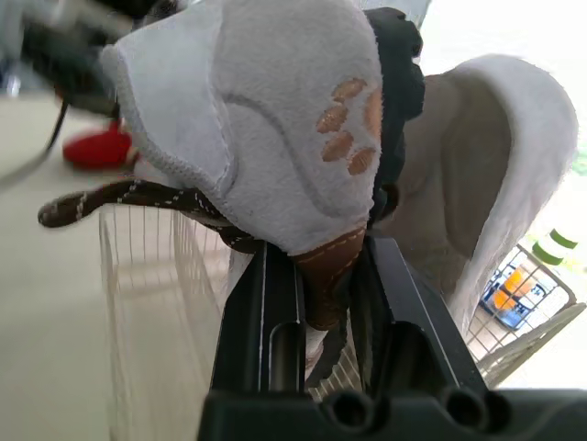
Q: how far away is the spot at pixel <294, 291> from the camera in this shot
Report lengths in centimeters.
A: 6.5 cm.
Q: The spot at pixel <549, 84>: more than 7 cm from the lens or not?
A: Yes.
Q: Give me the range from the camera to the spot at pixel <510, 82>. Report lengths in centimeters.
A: 16.5 cm.
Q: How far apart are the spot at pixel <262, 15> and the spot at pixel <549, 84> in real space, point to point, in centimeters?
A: 16.1 cm.
